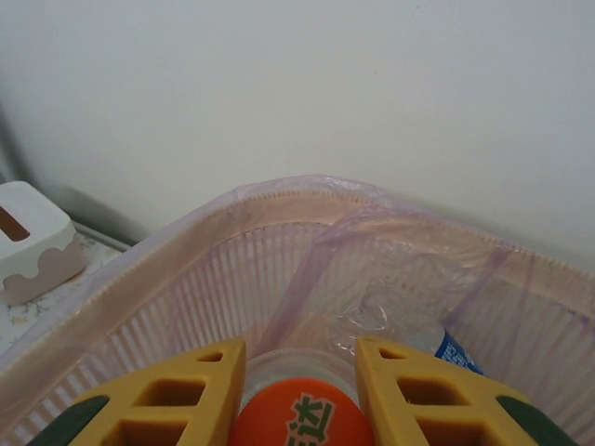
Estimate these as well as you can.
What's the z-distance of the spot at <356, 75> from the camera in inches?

12.7 inches

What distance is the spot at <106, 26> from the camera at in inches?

16.9 inches

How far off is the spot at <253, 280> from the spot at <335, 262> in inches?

2.1 inches

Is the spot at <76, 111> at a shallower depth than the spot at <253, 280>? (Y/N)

N

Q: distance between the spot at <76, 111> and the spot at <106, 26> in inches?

7.0 inches

